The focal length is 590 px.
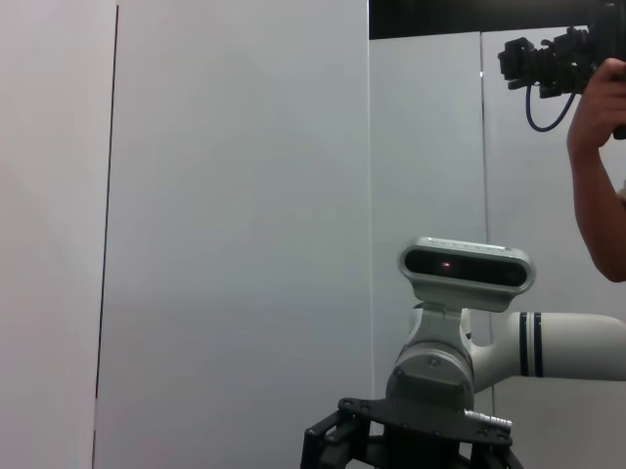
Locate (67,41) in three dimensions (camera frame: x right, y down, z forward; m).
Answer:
(-0.301, -0.247, 0.756)

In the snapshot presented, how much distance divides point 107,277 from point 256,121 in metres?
0.299

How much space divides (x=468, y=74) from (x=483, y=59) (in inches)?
2.18

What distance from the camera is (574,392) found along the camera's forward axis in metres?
1.386

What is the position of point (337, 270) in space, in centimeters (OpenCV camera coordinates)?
(4.3, 4.4, 80.7)

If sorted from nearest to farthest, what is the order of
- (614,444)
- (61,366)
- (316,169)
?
(61,366)
(316,169)
(614,444)

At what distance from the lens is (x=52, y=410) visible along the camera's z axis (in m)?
0.692

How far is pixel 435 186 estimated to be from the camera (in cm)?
151.0

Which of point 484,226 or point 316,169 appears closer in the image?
point 316,169

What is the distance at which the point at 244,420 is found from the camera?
0.783m

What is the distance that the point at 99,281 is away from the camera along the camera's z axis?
80.9 cm

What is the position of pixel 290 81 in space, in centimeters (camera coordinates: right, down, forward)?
(-2.4, -22.3, 85.2)

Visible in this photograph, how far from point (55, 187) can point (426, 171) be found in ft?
3.319

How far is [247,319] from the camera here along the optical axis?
0.803 meters

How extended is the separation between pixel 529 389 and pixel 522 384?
0.018 meters

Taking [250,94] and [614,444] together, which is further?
[614,444]

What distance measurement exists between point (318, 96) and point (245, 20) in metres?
0.160

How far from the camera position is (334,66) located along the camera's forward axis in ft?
2.794

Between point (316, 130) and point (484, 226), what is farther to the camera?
point (484, 226)

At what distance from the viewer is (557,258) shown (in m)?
1.446

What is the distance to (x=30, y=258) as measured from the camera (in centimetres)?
66.0

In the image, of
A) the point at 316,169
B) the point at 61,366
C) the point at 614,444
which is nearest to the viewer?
the point at 61,366

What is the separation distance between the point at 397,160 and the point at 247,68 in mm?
742
